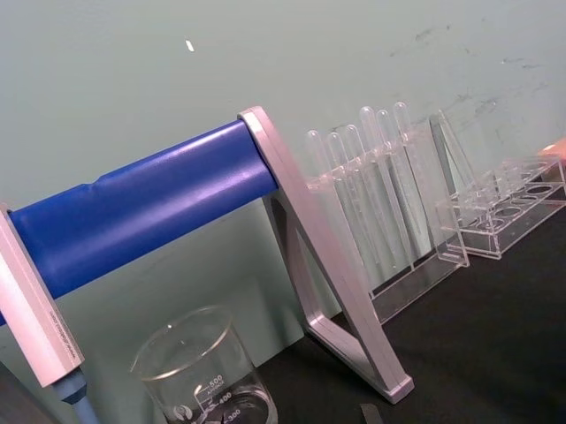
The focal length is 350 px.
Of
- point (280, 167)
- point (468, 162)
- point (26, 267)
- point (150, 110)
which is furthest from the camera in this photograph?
point (468, 162)

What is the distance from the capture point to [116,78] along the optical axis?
16.83 inches

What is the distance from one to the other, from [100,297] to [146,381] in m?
0.150

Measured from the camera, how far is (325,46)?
52.4cm

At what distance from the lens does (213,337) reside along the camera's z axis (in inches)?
13.61

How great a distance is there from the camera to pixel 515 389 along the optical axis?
33.0 centimetres

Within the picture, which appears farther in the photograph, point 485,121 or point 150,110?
point 485,121

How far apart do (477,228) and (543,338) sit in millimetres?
230

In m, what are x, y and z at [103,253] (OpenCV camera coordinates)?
(-0.139, 0.036, 0.266)

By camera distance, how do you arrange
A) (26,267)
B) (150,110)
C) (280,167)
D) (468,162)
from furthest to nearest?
(468,162) → (150,110) → (280,167) → (26,267)

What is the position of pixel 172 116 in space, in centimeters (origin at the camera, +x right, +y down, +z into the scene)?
(-14.6, -11.9, 45.6)

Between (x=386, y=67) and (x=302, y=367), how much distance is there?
0.473 m

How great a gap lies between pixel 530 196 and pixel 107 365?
71.6 centimetres

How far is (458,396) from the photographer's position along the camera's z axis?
13.44 inches

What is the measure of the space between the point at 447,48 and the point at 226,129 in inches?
19.59

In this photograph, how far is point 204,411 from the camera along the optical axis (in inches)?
11.79

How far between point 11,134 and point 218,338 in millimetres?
328

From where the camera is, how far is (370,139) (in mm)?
533

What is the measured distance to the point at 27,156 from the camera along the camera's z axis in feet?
1.315

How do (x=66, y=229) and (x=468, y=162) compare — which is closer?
(x=66, y=229)

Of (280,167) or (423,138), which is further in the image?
(423,138)

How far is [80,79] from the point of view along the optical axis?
0.414m

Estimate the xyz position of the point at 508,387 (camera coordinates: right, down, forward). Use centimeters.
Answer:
(21.6, 17.5, 33.4)
